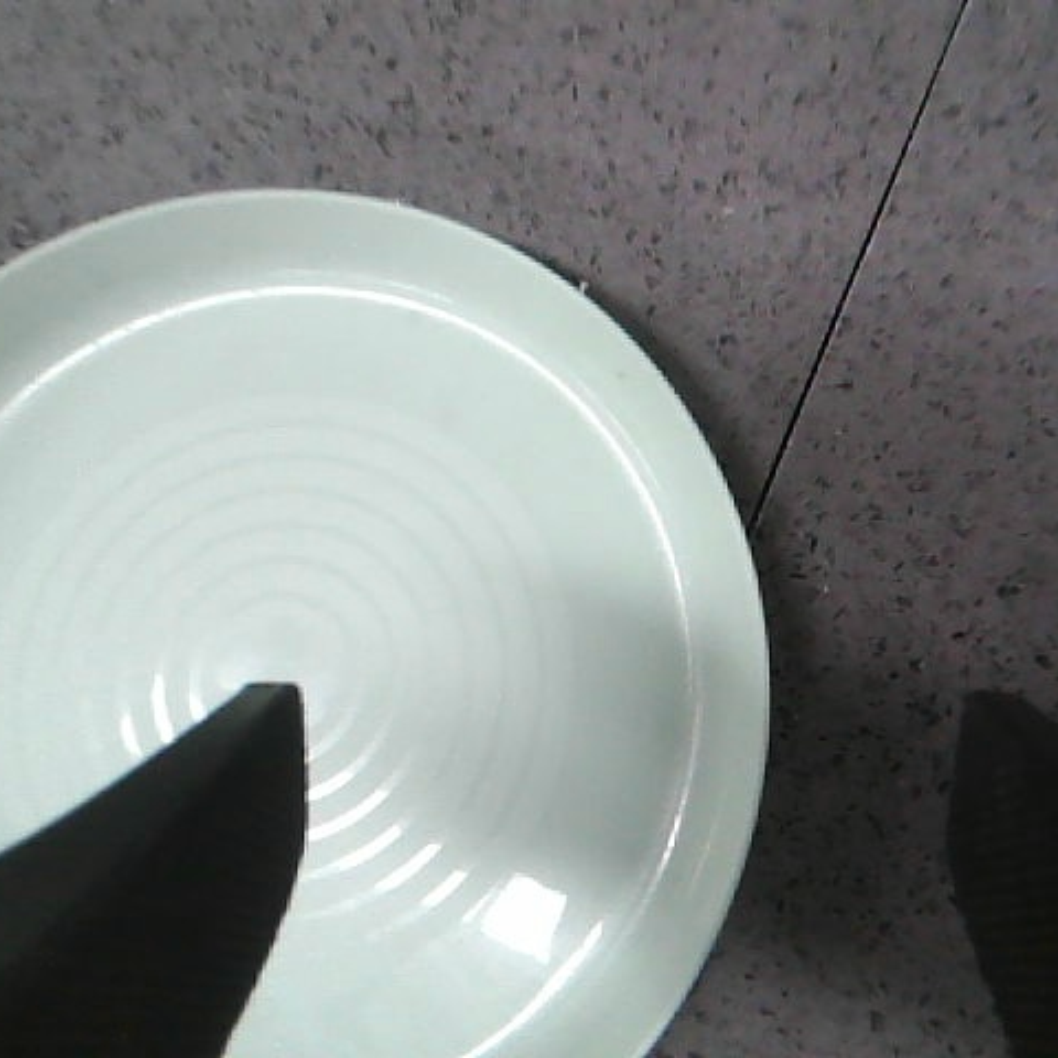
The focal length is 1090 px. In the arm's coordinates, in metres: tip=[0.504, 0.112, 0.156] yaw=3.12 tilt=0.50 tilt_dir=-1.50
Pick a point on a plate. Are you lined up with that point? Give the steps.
Plate: at (314, 439)
Spot straight below the gripper: (651, 711)
Offset right in the image ≈ -0.070 m
Offset up in the image ≈ 0.053 m
Image right, in the arm's axes = (cos(yaw), sin(yaw)) = (cos(3.12), sin(3.12)) = (-1.000, 0.022)
Image up, in the arm's axes = (-sin(yaw), cos(yaw)) = (-0.022, -1.000)
Move = offset right × image right + offset up × image up = -0.070 × (-1.000, 0.022) + 0.053 × (-0.022, -1.000) = (0.069, -0.055) m
Target = tip + move = (0.504, 0.112) + (0.069, -0.055) = (0.573, 0.057) m
Length of the move = √(0.069² + (-0.055)²) = 0.088 m
Lined up (within 0.02 m)? 0.088 ≥ 0.02, so no
